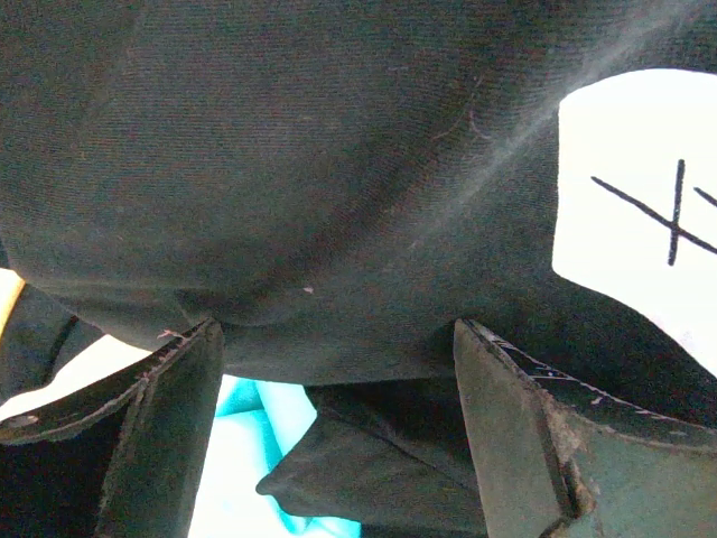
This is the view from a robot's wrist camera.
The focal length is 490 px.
Q1. nearer the camera? pixel column 538, row 409 or pixel column 239, row 446
Format: JSON
A1. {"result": "pixel column 538, row 409"}

Q2. nearer the camera? pixel column 449, row 85 or pixel column 6, row 424
Format: JSON
A2. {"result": "pixel column 6, row 424"}

Q3. What's the camera depth reading for pixel column 571, row 49 in m? Format: JSON
A3. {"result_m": 0.077}

Q4. Is the gap between the camera and pixel column 571, row 480 smaller than 0.12 m? Format: JSON
A4. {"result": true}

Q5. What depth does the camera see pixel column 697, row 164 at in m? Format: JSON
A5. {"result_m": 0.084}

Q6. How far are pixel column 449, row 85 and pixel column 538, row 409 from each other in m? Format: JSON
A6. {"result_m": 0.062}

